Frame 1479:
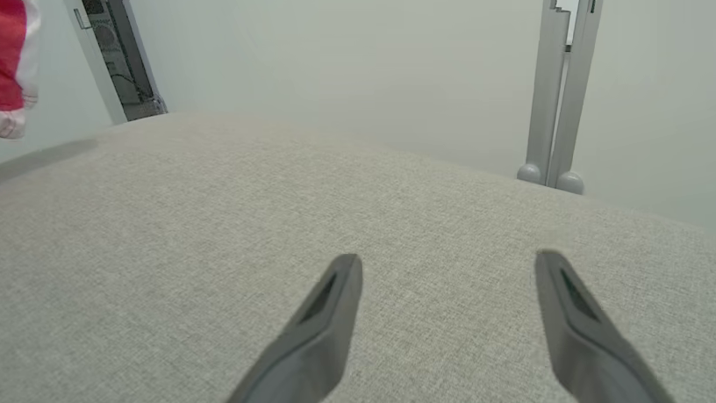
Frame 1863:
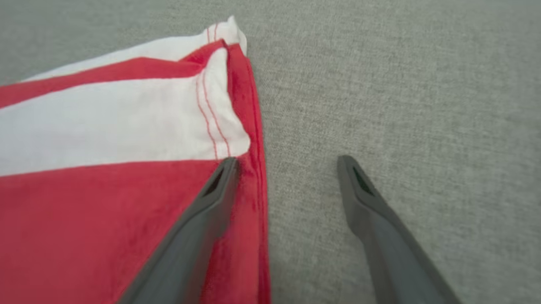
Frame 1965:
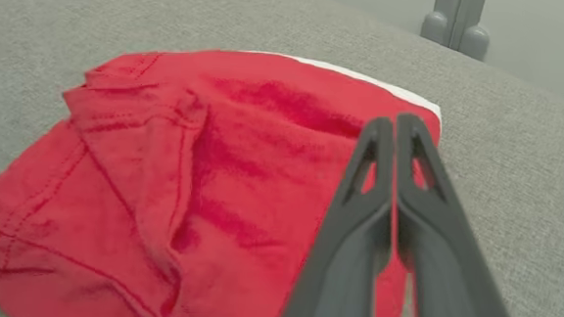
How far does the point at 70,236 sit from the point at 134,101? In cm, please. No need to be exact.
about 6 centimetres

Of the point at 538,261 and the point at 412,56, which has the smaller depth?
the point at 538,261

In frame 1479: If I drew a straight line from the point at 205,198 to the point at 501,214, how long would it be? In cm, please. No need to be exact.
about 23 centimetres

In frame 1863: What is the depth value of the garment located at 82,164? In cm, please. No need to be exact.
about 12 centimetres

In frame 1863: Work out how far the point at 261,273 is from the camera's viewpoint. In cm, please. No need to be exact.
about 9 centimetres

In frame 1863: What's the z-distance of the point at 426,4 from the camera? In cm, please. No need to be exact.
about 14 centimetres

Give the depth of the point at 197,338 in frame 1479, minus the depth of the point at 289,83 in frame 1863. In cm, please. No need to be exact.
11 centimetres

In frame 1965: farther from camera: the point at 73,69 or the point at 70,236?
the point at 73,69

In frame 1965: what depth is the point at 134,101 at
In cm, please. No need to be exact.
about 23 centimetres

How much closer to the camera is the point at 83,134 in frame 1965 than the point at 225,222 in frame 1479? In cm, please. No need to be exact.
10 centimetres

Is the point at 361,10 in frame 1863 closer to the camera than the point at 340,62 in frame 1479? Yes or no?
yes

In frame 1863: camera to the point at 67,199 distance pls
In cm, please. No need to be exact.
about 11 centimetres

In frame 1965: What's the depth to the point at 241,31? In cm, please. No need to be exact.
about 37 centimetres

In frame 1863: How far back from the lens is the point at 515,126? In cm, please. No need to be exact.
about 10 centimetres

